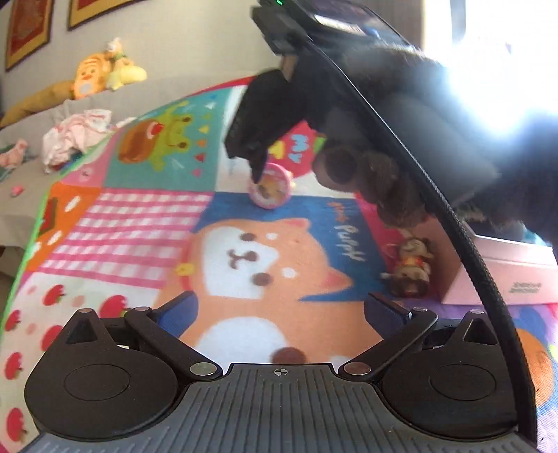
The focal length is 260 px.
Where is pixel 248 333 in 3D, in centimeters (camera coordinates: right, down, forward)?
(-2.1, 7.1, 16.8)

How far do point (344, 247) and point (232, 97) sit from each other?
288mm

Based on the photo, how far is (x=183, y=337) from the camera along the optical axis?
0.16m

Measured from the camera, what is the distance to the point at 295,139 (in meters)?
0.36

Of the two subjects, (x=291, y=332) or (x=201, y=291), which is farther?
(x=201, y=291)

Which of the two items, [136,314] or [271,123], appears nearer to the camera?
[136,314]

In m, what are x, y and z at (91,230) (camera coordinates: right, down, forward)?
(-0.248, 0.000, 0.278)

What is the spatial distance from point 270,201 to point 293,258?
9.9 cm

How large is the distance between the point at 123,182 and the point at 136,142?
0.235 feet

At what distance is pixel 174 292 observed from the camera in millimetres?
196

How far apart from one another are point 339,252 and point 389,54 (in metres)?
0.19

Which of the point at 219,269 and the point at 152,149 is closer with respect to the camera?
the point at 219,269

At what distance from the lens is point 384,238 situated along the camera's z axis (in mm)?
273

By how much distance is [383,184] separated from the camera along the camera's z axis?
0.12 m

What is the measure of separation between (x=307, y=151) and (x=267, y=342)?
0.28 m

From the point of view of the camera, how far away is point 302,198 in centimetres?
35.1

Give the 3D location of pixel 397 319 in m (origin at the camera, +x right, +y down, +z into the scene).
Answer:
(0.049, 0.037, 0.096)

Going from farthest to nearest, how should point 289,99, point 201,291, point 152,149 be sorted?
point 152,149, point 201,291, point 289,99

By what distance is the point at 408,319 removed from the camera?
0.09 m

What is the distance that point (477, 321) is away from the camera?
7.3 centimetres

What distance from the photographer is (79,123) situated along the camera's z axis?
2.362ft

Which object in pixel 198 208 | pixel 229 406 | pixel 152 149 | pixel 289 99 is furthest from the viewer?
pixel 152 149

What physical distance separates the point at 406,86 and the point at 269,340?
170mm
